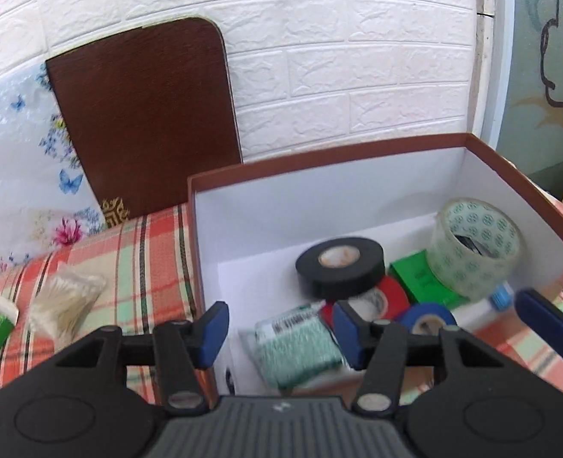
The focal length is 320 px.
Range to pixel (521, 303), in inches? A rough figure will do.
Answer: 5 in
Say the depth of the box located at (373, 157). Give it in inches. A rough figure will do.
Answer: 11 in
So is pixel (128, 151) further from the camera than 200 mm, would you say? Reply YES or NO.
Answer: YES
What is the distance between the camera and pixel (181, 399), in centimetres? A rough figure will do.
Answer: 6 cm
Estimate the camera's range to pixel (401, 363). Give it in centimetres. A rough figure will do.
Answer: 7 cm
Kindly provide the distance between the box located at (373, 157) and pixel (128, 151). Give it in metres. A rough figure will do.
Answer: 0.28 m
